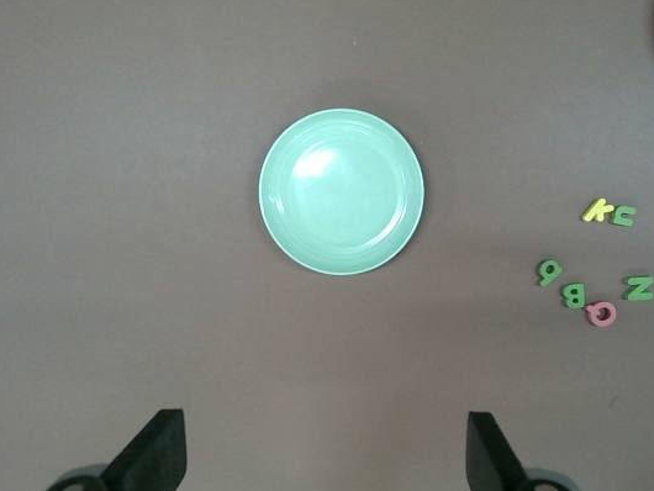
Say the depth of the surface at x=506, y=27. 0.559m
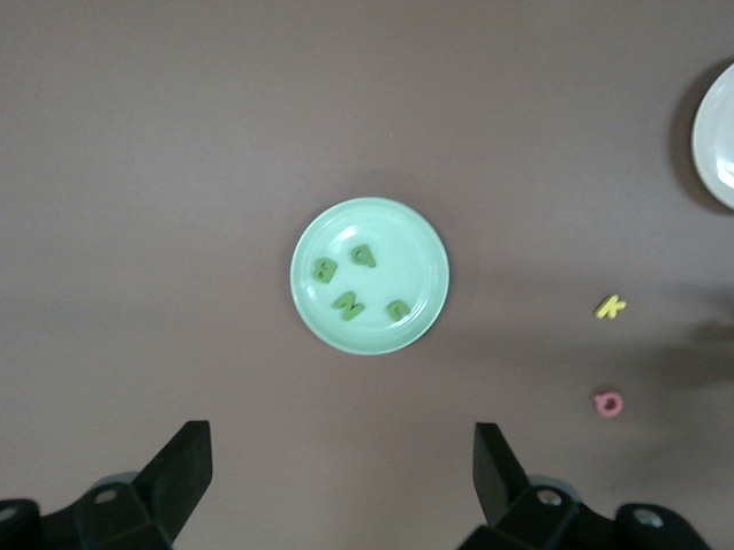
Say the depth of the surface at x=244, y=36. 0.560m
